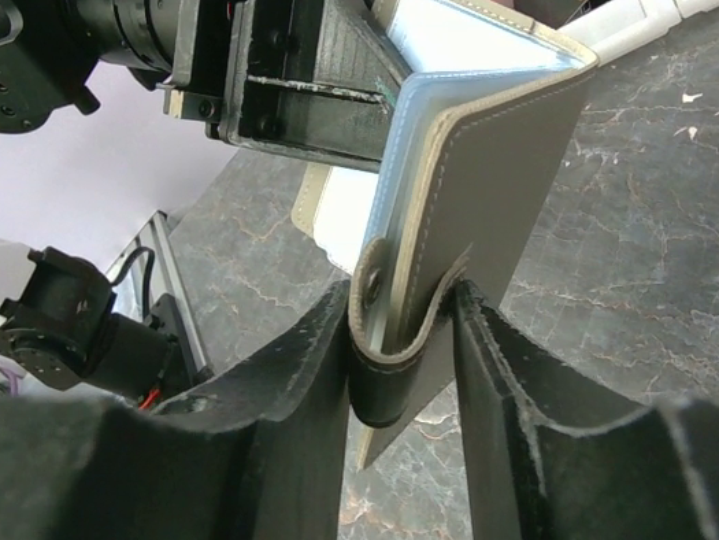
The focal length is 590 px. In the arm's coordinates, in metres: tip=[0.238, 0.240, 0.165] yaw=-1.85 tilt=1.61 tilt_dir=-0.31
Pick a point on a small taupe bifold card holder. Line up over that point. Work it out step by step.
Small taupe bifold card holder: pixel (490, 102)
Spot straight below the gripper: (636, 468)
Error right in the image ≈ 0.044 m (as if seen from straight overhead; perspective puts the point's pixel left of the landing spot)
Error up in the image ≈ 0.015 m
Image right, in the arm's axes = (cos(yaw), sin(yaw)) = (cos(-1.85), sin(-1.85)) = (-0.276, -0.961)
Image up, in the arm's axes = (-sin(yaw), cos(yaw)) = (0.961, -0.276)
Move = error right * image right + error up * image up = 0.044 * (-0.276, -0.961) + 0.015 * (0.961, -0.276) = (0.002, -0.046) m
New position = tip + move = (0.238, 0.240) + (0.002, -0.046) = (0.240, 0.194) m
Length of the move = sqrt(0.002^2 + (-0.046)^2) = 0.046 m
Lined up to begin with (within 0.02 m)? 0.046 >= 0.02, so no
